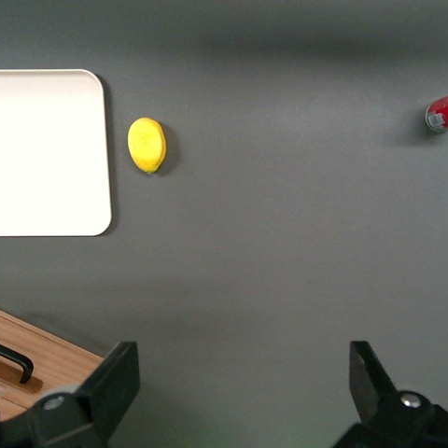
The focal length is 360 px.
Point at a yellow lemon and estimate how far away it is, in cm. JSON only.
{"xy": [147, 147], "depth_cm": 55.9}
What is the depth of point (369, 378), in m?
0.108
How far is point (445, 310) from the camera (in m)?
0.646
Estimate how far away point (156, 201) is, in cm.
60.9
